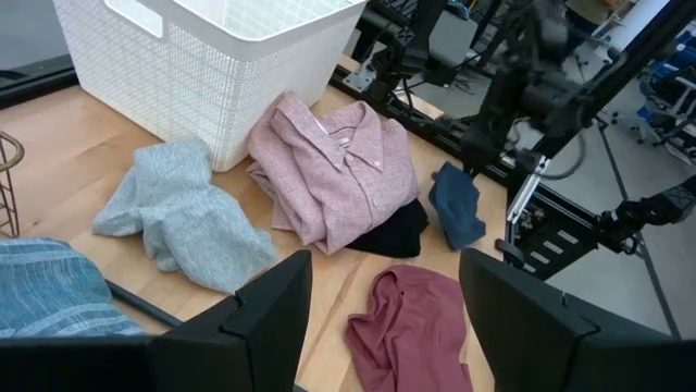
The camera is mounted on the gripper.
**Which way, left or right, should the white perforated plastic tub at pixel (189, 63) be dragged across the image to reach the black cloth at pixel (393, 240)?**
right

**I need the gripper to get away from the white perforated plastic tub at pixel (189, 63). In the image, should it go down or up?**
down

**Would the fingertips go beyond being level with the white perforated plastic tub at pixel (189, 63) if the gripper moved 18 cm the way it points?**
no

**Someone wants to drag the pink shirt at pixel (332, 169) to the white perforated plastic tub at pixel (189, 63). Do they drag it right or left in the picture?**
left

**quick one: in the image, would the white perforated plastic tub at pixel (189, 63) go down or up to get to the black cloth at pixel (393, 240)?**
down

